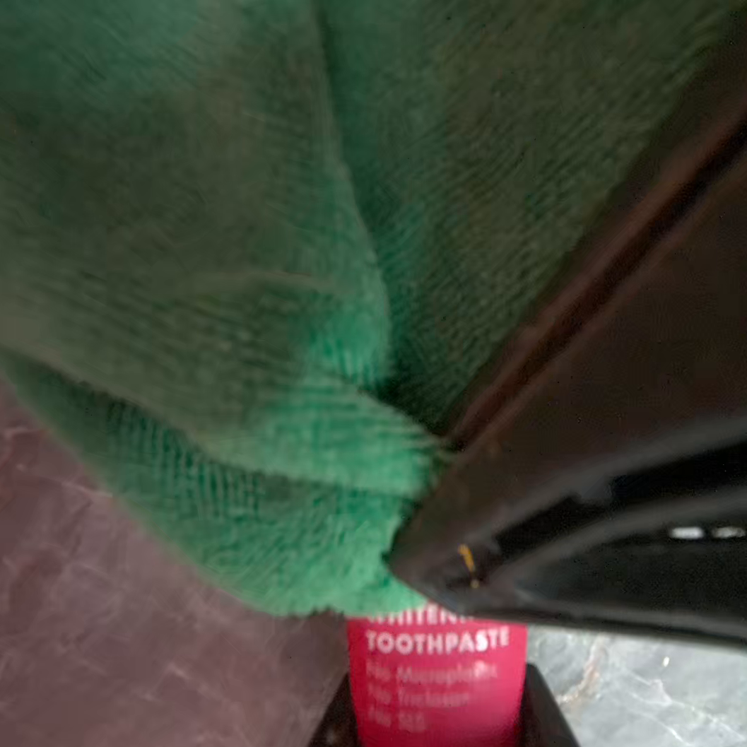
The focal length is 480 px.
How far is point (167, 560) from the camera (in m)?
0.092
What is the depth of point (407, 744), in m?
0.071
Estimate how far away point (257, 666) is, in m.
0.096
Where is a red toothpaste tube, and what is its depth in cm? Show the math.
Location: (432, 661)
Endpoints: (357, 726), (521, 726)
Size in pixels = 521 − 357 = 164 px
True size ≈ 2.6 cm
Depth = focal length × true size / size in pixels = 480 × 2.6 / 164 = 7.6 cm
